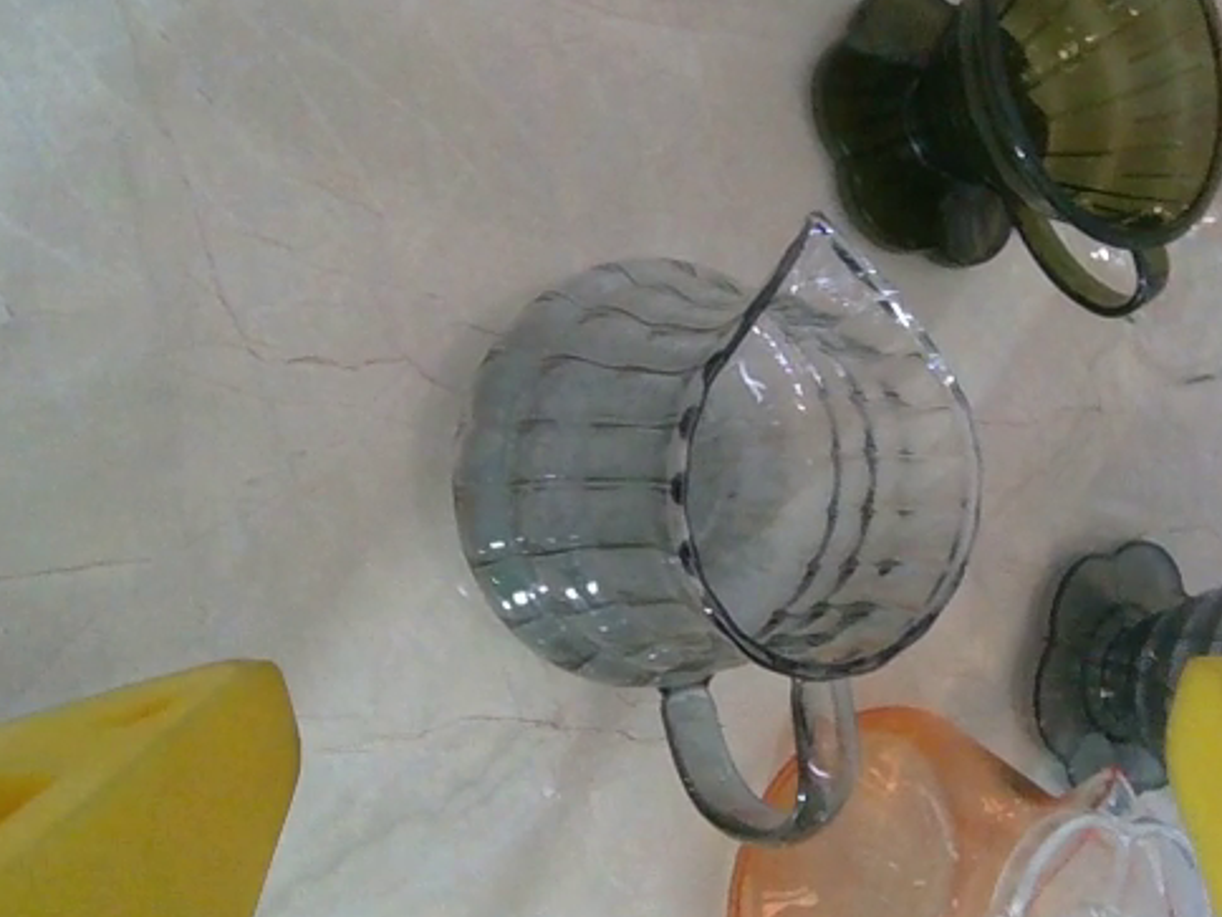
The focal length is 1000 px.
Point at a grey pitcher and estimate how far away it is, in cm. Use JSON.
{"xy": [713, 473], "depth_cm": 28.9}
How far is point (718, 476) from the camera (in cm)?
29.0
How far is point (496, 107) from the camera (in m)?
0.26
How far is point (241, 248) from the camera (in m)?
0.23
